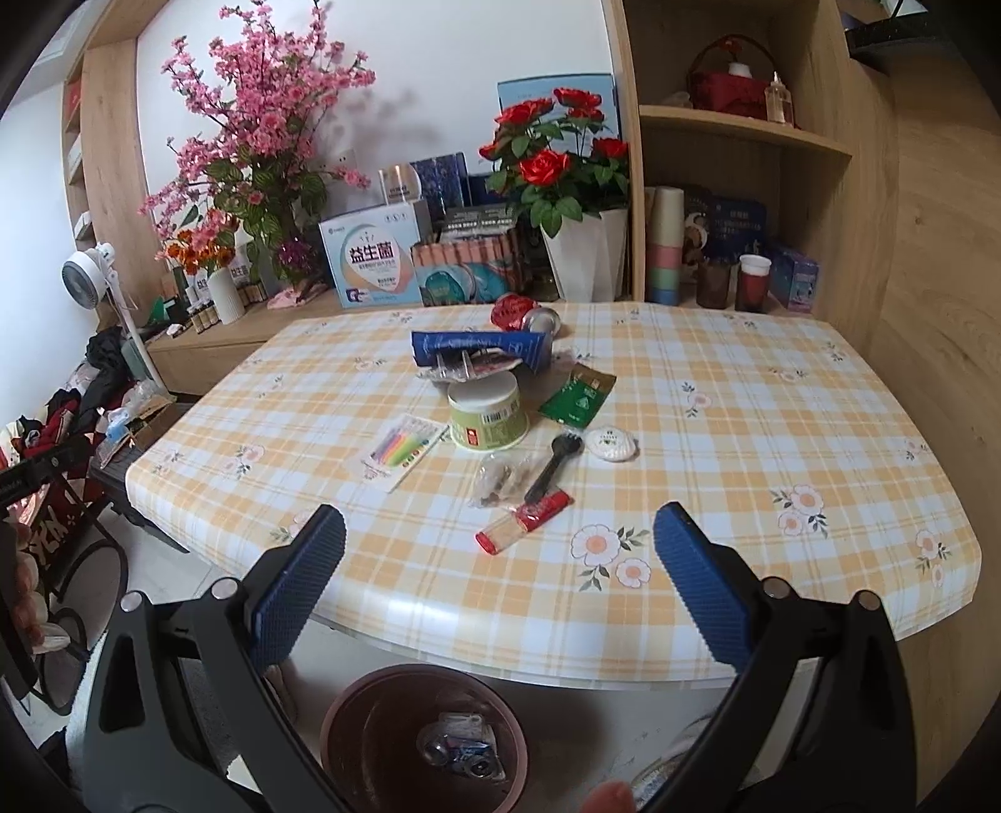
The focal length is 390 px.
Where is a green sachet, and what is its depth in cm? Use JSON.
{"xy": [579, 396], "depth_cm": 42.5}
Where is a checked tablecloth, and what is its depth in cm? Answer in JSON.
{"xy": [720, 438], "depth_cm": 35.8}
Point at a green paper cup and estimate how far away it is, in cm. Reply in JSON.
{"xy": [488, 413], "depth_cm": 37.0}
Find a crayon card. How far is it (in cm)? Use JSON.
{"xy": [404, 449], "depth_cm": 40.5}
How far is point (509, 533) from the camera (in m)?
0.303
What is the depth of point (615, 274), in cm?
67.8
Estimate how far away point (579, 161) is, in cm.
55.6
